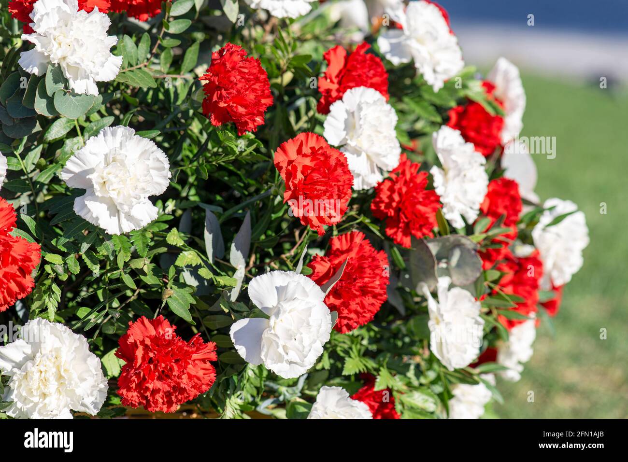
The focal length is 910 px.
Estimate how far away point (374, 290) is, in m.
0.624
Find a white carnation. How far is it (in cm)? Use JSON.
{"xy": [118, 179], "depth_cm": 56.2}
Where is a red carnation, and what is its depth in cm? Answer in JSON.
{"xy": [162, 366], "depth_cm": 56.7}
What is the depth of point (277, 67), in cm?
71.7
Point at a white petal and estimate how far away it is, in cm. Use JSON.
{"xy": [249, 338], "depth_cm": 58.0}
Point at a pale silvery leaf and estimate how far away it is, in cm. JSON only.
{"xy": [240, 254], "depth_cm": 62.3}
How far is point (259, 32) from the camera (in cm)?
76.3
